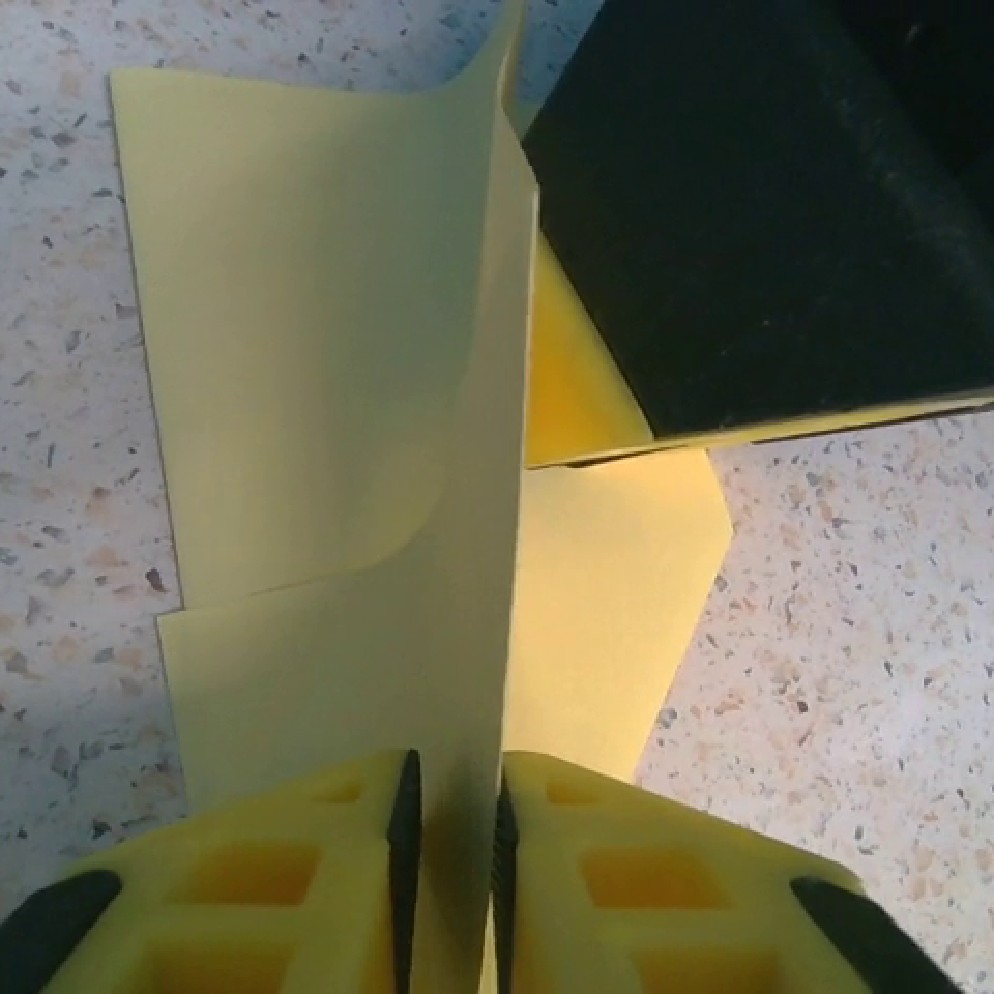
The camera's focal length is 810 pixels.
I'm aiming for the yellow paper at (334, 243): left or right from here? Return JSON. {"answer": "left"}
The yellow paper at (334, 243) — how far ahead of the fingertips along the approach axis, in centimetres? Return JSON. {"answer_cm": 7.7}
